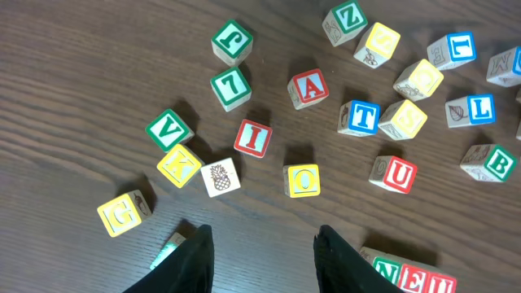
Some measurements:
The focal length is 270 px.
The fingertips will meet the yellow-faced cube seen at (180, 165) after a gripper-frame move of 75 millimeters left, 50 millimeters down and 139 millimeters forward.
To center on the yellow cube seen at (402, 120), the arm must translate right.
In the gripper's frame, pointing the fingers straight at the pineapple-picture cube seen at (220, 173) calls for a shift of 38 millimeters left and 58 millimeters down.
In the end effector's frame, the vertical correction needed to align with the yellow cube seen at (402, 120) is 21 millimeters down.
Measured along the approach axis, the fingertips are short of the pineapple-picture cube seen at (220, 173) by 139 millimeters.
